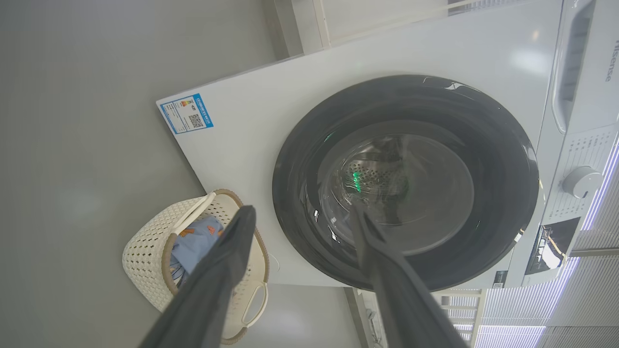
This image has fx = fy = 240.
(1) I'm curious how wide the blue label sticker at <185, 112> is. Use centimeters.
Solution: I'd put it at 6.6 cm.
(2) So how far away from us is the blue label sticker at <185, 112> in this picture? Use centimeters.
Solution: About 47.5 cm.
